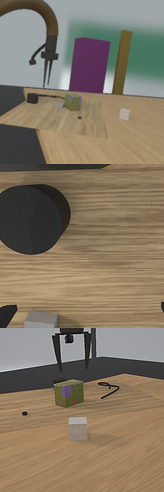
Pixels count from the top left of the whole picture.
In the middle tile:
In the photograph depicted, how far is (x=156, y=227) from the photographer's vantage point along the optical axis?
0.525 feet

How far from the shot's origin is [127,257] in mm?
173

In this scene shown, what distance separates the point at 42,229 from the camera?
0.430 feet

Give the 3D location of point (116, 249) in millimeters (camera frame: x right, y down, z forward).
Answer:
(33, 3, 171)

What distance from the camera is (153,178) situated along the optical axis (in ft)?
0.48

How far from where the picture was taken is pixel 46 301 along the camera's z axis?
201mm

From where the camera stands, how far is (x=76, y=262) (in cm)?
18.1

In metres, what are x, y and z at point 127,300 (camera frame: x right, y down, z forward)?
(0.049, 0.059, 0.191)

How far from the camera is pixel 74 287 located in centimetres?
19.1

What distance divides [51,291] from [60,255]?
0.04 meters

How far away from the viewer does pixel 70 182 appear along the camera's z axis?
154mm
